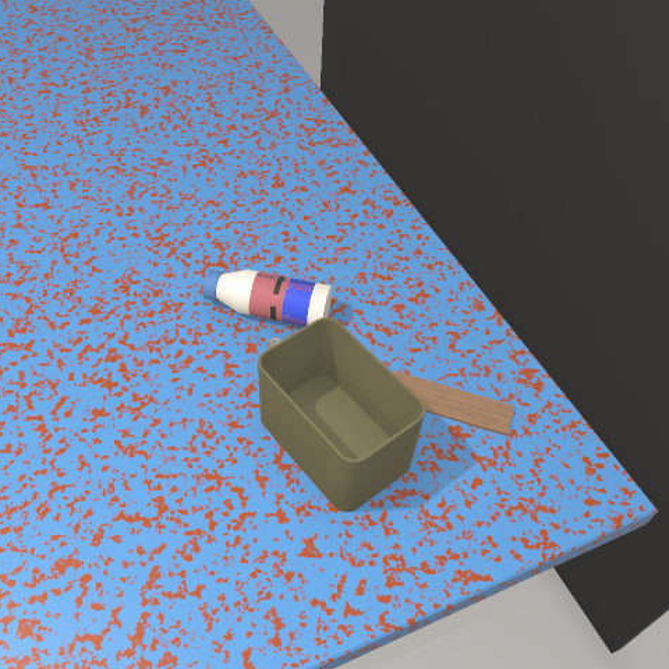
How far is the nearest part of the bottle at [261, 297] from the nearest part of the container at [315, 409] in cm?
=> 4
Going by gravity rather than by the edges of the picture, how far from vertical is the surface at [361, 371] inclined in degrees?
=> 0
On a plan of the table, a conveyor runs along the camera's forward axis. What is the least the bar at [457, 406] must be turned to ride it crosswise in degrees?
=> 18
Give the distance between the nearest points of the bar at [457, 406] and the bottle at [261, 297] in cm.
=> 8
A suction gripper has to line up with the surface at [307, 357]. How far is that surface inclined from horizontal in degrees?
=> 90
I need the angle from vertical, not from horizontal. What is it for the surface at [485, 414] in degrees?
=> 90
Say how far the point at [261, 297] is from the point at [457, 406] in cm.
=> 21
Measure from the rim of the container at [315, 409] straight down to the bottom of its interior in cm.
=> 8
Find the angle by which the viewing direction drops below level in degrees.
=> 51
